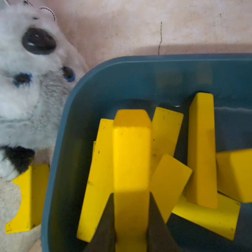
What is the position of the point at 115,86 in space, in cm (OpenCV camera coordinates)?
(-1.0, -3.7, 14.0)

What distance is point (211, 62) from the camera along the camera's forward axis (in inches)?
4.08

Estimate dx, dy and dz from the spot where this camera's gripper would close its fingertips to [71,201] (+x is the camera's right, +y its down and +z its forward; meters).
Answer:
(-0.048, 0.009, 0.023)

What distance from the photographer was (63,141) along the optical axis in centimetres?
11.0

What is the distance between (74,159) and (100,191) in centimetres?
3.4

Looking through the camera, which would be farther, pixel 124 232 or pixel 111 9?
pixel 111 9

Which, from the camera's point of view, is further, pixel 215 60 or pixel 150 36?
pixel 150 36

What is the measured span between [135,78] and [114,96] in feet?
0.107

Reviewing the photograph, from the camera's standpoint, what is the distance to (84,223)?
4.35 inches

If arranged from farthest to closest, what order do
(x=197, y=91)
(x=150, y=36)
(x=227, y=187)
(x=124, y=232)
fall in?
(x=150, y=36) → (x=197, y=91) → (x=227, y=187) → (x=124, y=232)

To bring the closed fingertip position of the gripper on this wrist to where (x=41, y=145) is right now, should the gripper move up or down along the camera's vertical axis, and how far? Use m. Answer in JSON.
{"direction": "up", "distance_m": 0.033}

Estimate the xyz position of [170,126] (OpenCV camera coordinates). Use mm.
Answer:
(46, 0, 145)

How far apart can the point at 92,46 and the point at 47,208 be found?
19.4cm

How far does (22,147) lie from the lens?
0.123 meters

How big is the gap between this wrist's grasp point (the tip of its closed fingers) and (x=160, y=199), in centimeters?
2.8

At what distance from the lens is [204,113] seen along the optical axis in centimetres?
12.4

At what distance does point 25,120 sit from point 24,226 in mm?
102

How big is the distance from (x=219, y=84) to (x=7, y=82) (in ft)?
0.564

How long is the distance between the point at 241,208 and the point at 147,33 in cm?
21.8

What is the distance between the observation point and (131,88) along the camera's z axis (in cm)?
14.5

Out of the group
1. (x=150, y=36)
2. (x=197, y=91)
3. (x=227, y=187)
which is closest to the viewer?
(x=227, y=187)

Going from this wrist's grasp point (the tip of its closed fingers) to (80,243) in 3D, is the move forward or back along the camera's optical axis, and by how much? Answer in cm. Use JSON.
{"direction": "forward", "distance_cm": 1.9}

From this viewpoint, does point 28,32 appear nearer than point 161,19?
Yes

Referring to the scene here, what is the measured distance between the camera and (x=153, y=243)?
0.061m

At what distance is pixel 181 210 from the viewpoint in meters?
0.127

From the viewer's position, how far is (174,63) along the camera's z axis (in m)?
0.110

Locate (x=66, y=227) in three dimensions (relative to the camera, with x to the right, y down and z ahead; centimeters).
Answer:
(-4.5, 7.3, 11.0)
